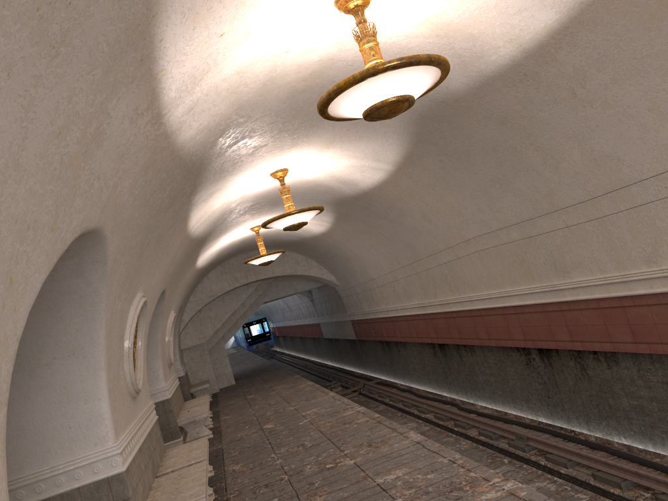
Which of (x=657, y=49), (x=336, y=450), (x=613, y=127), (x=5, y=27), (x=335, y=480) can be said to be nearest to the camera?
(x=5, y=27)

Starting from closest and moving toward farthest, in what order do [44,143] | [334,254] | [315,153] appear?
[44,143] < [315,153] < [334,254]

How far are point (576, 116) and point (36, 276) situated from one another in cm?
498

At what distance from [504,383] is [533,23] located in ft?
23.2

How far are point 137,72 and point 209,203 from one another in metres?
5.16

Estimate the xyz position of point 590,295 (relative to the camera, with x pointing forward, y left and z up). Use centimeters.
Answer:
(715, -317, -56)

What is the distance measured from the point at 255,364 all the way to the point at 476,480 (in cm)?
2118

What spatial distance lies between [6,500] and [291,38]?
3.59 metres

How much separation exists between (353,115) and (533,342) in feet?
19.2

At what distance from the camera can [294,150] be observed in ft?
26.3

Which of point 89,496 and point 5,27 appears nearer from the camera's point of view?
point 5,27

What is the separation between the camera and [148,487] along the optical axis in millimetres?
6168

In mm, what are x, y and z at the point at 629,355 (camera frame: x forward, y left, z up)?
(6939, -3548, -1264)

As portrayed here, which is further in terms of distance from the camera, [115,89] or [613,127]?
[613,127]

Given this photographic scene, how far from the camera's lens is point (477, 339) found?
417 inches

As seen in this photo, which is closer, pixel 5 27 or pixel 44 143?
pixel 5 27

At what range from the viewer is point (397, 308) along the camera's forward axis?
14.4 meters

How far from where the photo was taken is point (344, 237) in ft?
46.4

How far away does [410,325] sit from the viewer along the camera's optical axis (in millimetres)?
13867

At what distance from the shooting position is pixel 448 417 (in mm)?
11210

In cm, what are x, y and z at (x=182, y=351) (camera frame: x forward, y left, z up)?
(1873, 491, -328)

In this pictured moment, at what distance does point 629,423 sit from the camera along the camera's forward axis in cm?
727

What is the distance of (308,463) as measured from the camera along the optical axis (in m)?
7.31
